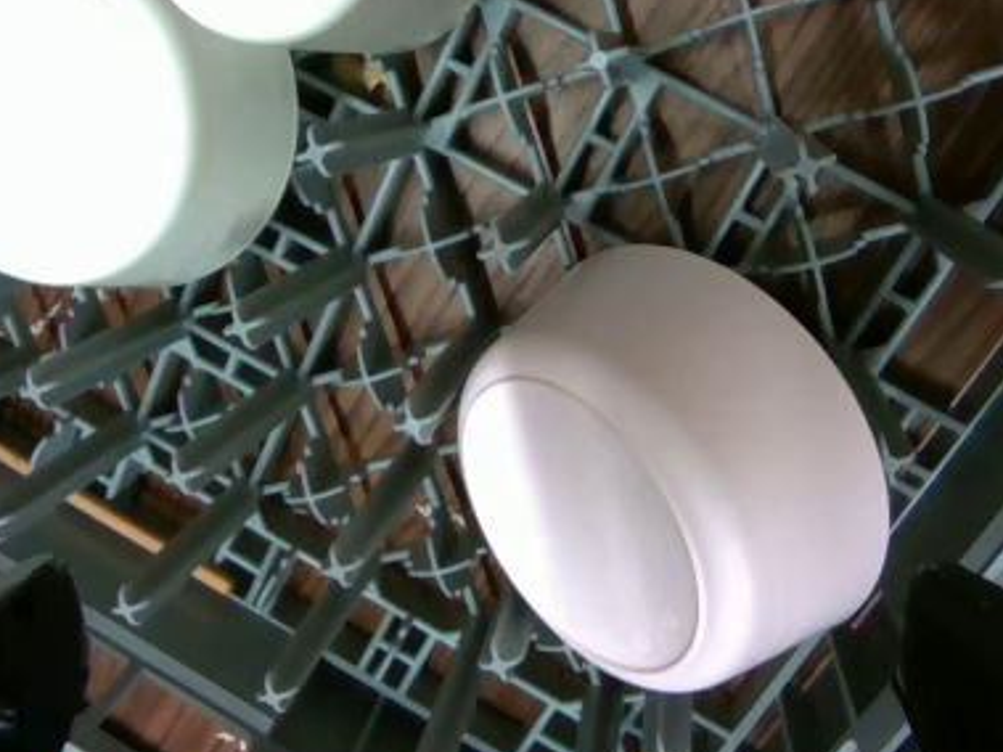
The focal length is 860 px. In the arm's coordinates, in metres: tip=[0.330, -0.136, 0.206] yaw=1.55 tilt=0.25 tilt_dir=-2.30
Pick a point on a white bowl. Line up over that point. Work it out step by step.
White bowl: at (676, 477)
Where the gripper would land: (590, 302)
Offset right in the image ~ 0.023 m
Offset up in the image ~ -0.028 m
Image right, in the arm's axes = (cos(yaw), sin(yaw)) = (cos(1.55), sin(1.55)) = (0.021, 1.000)
Image up, in the arm's axes = (-sin(yaw), cos(yaw)) = (-1.000, 0.021)
Move = offset right * image right + offset up * image up = 0.023 * (0.021, 1.000) + (-0.028) * (-1.000, 0.021) = (0.028, 0.022) m
Target = tip + move = (0.330, -0.136) + (0.028, 0.022) = (0.358, -0.114) m
Length of the move = sqrt(0.028**2 + 0.022**2) = 0.036 m
Lined up before moving (within 0.02 m)? 0.036 >= 0.02, so no
